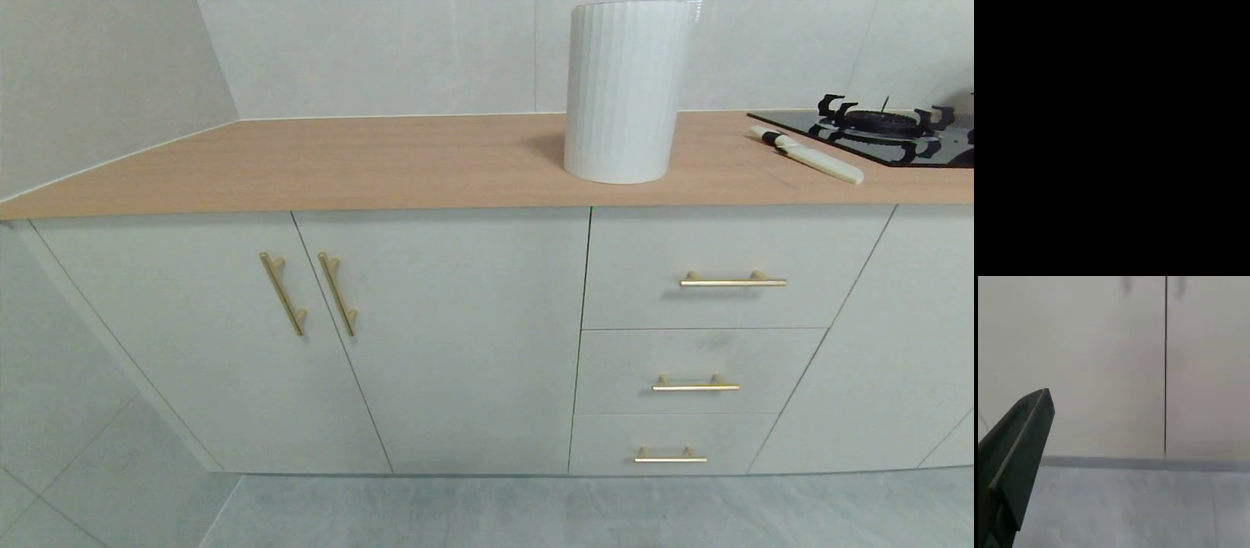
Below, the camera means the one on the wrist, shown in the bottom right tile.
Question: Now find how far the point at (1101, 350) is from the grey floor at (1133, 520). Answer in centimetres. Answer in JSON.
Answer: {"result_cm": 44.6}

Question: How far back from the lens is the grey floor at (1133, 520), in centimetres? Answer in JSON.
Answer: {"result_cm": 81.2}

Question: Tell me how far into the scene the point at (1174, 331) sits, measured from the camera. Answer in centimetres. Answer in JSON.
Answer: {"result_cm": 53.7}

